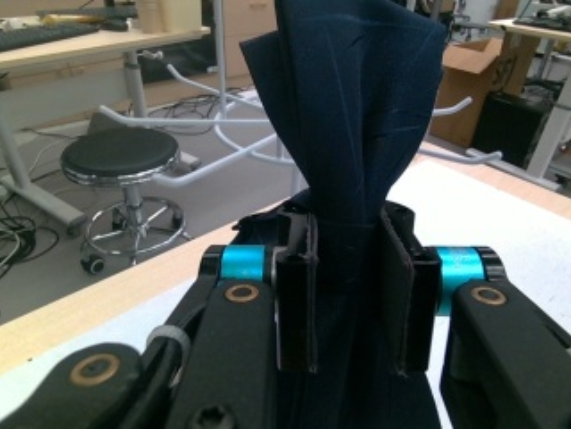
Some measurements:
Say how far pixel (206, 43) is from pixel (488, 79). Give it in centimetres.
183.8 centimetres.
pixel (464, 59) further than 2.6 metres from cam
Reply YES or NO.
NO.
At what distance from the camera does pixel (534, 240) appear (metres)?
0.474 metres.
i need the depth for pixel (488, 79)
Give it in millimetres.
2020 millimetres.
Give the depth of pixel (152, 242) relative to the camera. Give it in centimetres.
143.0 centimetres.
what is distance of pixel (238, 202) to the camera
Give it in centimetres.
178.5 centimetres.
